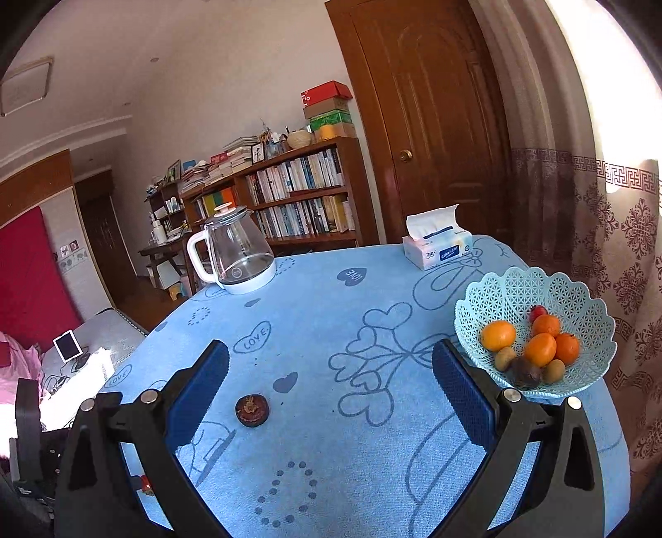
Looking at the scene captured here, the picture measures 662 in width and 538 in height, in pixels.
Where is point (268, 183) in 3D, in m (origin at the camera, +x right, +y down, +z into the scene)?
(-0.390, -0.572, 1.554)

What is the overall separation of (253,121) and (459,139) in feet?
4.495

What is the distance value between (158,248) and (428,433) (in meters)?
2.665

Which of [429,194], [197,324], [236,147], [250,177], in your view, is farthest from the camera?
[250,177]

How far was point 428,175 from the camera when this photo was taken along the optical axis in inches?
48.82

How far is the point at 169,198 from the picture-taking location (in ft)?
7.630

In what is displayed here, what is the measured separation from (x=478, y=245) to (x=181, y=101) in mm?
2728

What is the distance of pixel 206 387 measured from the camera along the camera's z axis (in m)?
0.085

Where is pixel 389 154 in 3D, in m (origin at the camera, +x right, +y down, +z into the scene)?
(0.340, -0.651, 1.294)

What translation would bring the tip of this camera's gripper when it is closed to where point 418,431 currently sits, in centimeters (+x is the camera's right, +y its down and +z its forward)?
(8.6, 11.7, 6.9)

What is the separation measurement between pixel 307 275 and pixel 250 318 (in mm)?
174

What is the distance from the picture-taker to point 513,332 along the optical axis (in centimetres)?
23.0

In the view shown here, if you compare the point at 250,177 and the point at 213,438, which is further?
the point at 250,177

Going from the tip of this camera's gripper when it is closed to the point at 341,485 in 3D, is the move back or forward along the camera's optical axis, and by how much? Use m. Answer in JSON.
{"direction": "forward", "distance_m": 0.035}

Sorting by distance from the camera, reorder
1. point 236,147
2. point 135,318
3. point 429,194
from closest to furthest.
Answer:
point 429,194, point 236,147, point 135,318

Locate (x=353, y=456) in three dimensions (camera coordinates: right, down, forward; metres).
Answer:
(0.023, 0.173, 0.192)

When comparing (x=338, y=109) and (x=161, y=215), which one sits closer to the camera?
(x=338, y=109)

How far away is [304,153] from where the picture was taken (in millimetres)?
1294

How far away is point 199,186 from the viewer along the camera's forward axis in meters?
1.790

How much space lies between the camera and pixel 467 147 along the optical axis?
1062 millimetres

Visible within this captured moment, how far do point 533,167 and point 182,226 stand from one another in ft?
9.230

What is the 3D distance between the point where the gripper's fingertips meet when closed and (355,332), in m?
0.241

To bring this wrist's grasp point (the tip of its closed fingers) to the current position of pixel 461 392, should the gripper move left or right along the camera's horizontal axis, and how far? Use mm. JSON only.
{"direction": "right", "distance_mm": 48}

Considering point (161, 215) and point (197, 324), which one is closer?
point (197, 324)

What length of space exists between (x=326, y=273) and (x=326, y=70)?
1355 millimetres

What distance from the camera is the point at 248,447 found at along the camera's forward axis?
0.216 meters

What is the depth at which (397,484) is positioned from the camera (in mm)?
153
